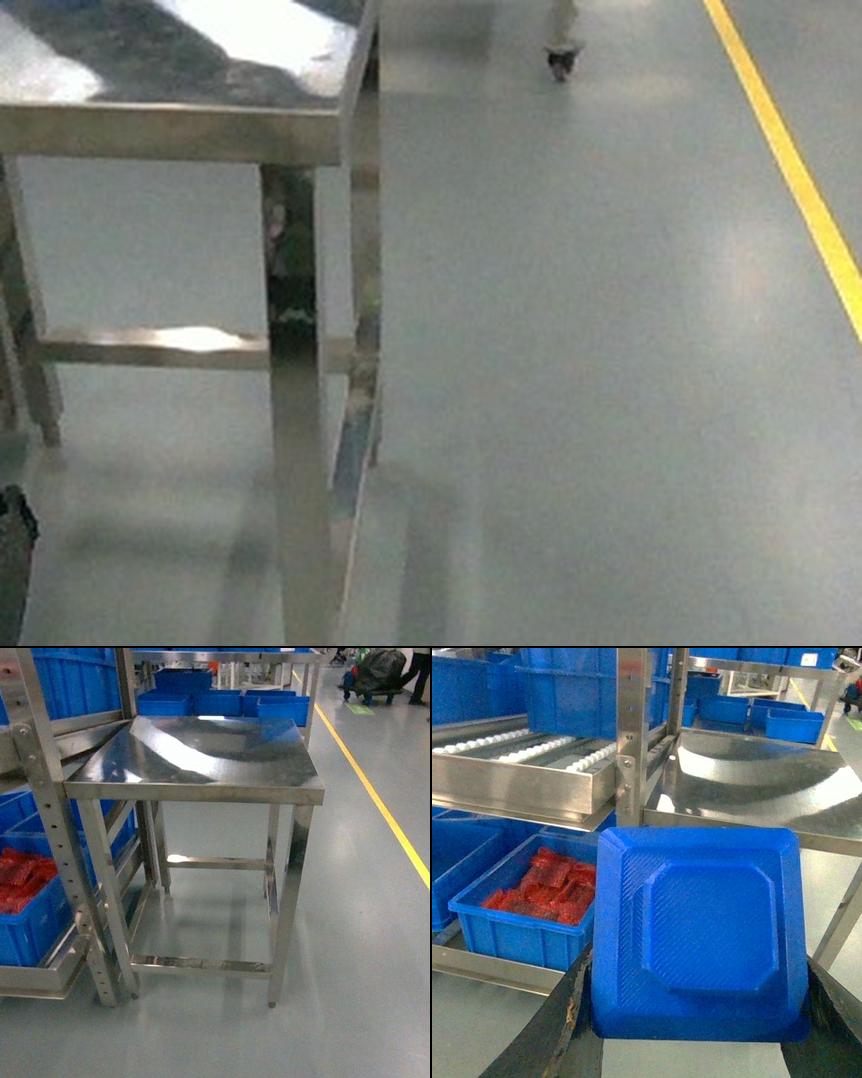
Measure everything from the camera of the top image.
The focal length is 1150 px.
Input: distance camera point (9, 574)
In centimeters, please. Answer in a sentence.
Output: From the look of it, point (9, 574) is 9.4 centimeters from the camera.
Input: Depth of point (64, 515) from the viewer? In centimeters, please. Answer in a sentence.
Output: Point (64, 515) sits 154.4 centimeters from the camera.
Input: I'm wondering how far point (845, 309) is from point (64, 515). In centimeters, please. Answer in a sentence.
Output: The Euclidean distance from point (64, 515) to point (845, 309) measures 136.8 centimeters.
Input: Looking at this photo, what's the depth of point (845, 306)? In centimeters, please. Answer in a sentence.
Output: The range from the camera to point (845, 306) is 208.8 centimeters.
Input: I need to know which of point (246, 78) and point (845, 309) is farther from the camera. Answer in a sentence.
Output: Between point (246, 78) and point (845, 309), the object deeper in the scene is point (845, 309).
